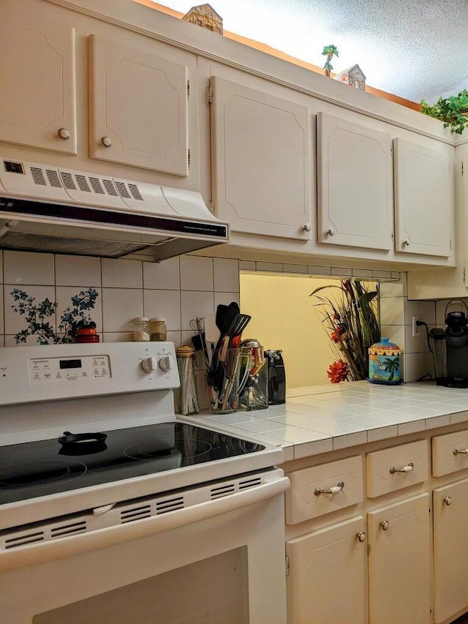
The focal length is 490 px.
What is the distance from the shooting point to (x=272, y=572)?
1194 millimetres

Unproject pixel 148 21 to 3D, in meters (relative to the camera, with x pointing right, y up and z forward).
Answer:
(-0.25, 0.86, 1.45)

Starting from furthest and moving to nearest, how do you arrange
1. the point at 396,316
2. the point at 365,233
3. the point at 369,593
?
the point at 396,316
the point at 365,233
the point at 369,593

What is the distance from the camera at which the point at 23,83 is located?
124cm

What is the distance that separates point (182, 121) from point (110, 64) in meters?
0.25

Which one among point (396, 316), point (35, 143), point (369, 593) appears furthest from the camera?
point (396, 316)

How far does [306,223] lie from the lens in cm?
180

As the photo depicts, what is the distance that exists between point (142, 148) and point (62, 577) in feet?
3.59

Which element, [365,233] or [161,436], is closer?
[161,436]

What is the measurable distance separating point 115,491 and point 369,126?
5.77ft

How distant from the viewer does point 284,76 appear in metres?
1.76

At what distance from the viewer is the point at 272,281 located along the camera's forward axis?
3.21 m

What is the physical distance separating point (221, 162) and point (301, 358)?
6.65 feet

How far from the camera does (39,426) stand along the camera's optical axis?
140 cm

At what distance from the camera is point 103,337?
64.4 inches

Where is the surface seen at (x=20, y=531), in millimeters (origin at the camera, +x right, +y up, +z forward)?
(-375, -386, 867)

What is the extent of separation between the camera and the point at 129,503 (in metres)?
0.99

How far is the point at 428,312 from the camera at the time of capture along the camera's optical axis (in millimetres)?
2684

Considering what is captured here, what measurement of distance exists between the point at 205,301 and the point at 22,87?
0.93 m

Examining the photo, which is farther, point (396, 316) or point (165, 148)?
point (396, 316)

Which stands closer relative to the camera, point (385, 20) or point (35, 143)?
point (35, 143)

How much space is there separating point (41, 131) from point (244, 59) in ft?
2.50

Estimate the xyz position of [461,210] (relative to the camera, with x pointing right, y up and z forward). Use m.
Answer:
(1.10, 0.49, 2.39)
